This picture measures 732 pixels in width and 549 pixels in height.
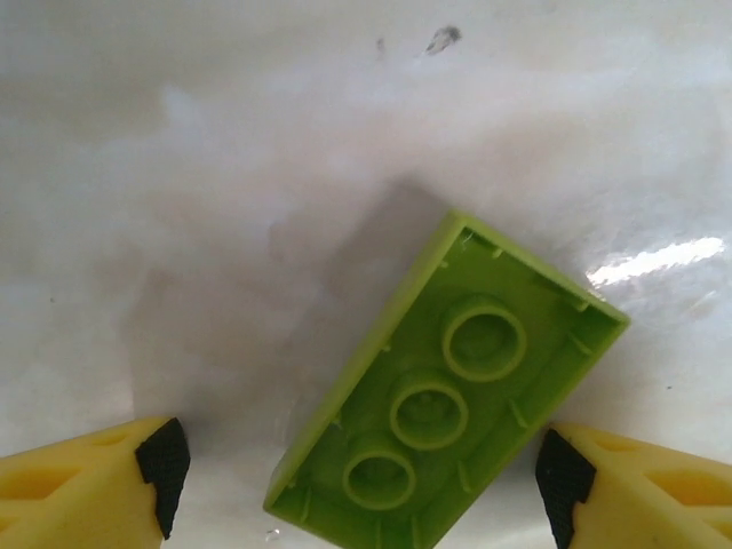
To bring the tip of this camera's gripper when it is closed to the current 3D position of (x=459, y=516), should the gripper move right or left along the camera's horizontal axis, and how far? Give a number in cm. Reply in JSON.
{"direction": "right", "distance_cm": 1.7}

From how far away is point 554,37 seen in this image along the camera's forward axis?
6.9 centimetres

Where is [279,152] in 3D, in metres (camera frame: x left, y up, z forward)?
(0.013, 0.021, 0.076)

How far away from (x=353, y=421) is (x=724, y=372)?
0.072m

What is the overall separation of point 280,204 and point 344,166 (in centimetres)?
1.3

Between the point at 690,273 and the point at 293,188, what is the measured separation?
0.072 meters

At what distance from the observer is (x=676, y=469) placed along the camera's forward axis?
70 mm

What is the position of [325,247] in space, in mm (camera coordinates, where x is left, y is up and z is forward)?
(6, 5, 80)

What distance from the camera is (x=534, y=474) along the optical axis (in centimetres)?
9.4

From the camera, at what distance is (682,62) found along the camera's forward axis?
69mm

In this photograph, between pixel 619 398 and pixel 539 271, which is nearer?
pixel 539 271

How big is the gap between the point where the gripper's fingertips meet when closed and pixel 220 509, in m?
0.036

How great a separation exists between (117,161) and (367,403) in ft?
0.199

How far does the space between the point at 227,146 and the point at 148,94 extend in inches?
0.59

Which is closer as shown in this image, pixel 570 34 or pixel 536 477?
pixel 570 34

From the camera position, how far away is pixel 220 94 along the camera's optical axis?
0.073m

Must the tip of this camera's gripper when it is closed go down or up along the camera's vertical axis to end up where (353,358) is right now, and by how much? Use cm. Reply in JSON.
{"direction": "up", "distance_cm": 2.0}

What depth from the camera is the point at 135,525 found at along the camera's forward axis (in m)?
0.075

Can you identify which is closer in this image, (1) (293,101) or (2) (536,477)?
(1) (293,101)

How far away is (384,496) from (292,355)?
0.031 meters

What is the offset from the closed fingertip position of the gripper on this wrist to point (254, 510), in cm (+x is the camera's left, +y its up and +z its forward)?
(2.4, -1.7, 0.5)

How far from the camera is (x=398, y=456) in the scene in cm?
7.8

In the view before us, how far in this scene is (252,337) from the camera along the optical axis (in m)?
0.086

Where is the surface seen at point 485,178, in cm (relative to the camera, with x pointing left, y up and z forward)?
(-2.1, 1.7, 7.6)

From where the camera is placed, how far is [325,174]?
76 mm
